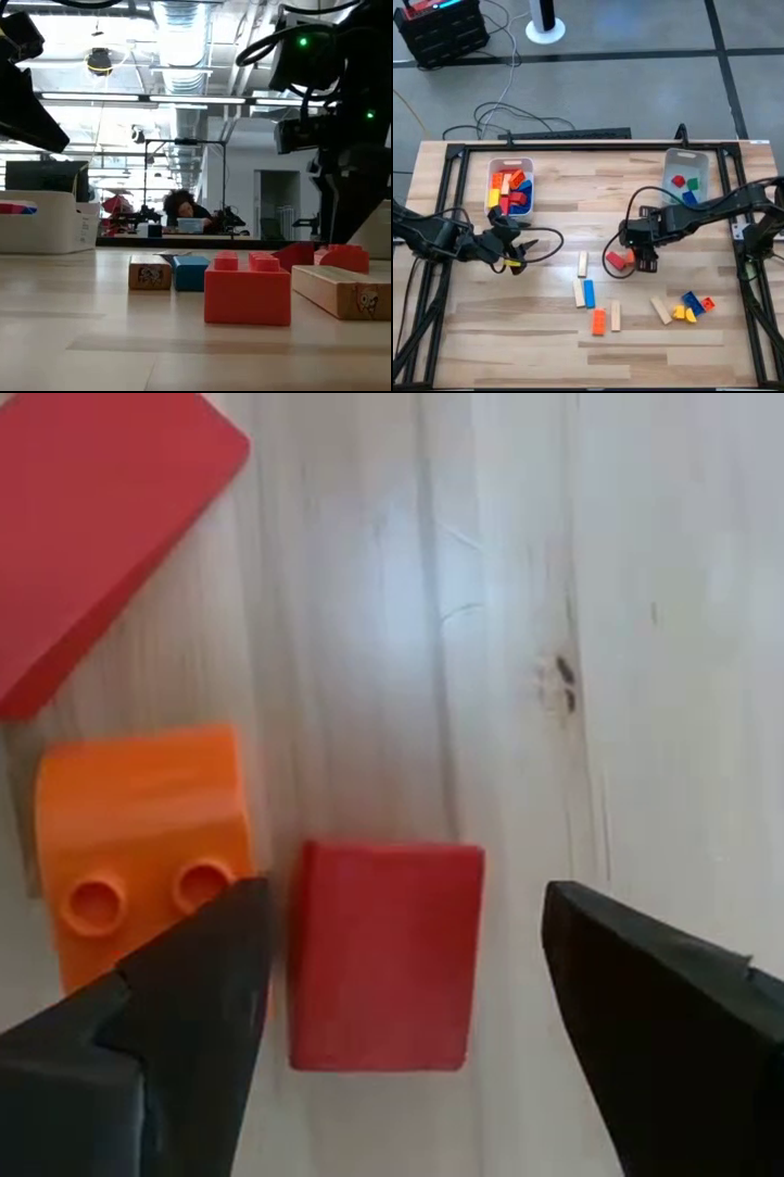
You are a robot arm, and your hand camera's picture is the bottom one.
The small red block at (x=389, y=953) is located 0.008 meters from the end effector's fingertips.
